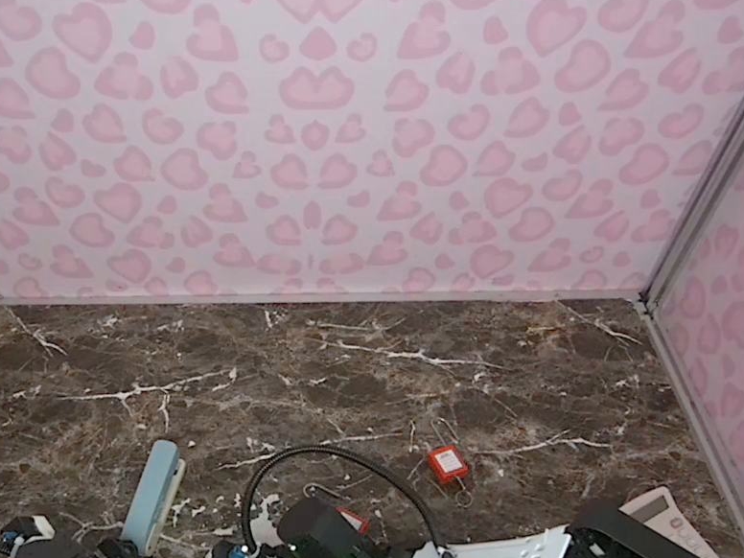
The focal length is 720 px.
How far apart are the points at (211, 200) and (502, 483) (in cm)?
60.3
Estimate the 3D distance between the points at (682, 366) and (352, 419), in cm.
58.1
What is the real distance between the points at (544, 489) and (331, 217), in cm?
51.8
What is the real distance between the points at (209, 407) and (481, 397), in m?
0.418
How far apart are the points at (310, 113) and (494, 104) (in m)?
0.257
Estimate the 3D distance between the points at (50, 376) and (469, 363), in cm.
66.4
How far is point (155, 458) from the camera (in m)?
0.961
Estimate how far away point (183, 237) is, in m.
1.169
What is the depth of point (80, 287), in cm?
125.2
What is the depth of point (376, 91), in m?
0.986
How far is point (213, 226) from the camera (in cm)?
115.7
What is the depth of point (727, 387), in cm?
109.6
